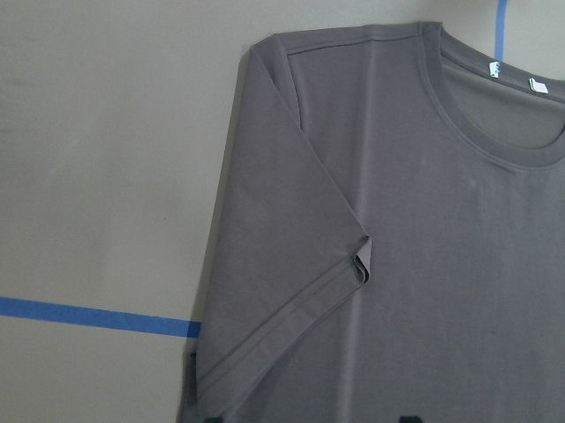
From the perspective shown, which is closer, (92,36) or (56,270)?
(56,270)

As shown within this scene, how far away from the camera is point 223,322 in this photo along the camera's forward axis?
26.5 cm

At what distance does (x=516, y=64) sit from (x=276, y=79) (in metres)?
0.247

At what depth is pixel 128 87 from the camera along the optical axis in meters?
0.271

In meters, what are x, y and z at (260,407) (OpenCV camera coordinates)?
(-0.014, 0.124, 0.263)

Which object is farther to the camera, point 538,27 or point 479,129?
point 538,27

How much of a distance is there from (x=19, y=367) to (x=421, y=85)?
0.351 meters

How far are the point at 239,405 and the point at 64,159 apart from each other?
0.618ft

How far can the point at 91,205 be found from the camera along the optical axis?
0.253m

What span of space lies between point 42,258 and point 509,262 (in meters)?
0.350

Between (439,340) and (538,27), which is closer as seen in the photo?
(439,340)

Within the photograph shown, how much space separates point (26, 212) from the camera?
0.791ft

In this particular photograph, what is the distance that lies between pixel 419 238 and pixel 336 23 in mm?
186

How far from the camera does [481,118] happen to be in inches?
14.40

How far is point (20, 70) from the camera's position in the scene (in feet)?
0.827

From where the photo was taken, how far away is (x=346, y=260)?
299 mm

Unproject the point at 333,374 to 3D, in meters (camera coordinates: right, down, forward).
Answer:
(0.034, 0.110, 0.280)

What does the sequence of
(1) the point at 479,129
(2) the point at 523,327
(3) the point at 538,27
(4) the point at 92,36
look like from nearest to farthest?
(4) the point at 92,36, (2) the point at 523,327, (1) the point at 479,129, (3) the point at 538,27

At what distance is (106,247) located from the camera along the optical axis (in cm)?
25.2

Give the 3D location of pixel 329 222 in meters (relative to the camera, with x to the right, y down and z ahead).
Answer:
(0.034, 0.006, 0.301)

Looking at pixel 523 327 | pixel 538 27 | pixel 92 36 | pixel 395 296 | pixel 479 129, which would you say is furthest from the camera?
pixel 538 27

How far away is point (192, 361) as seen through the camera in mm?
257

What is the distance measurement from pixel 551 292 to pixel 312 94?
10.56 inches
